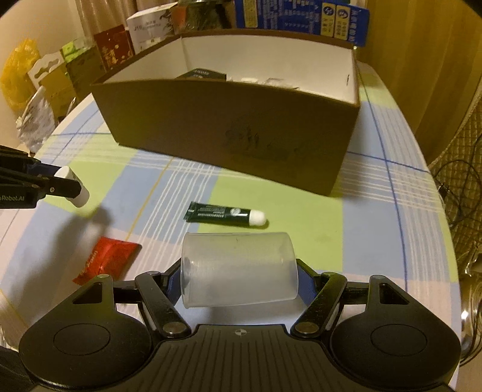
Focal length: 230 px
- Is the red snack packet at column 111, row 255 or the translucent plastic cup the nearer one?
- the translucent plastic cup
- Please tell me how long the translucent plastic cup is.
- 2.5 in
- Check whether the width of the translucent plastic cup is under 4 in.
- yep
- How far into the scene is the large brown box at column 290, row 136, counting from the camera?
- 7.8 in
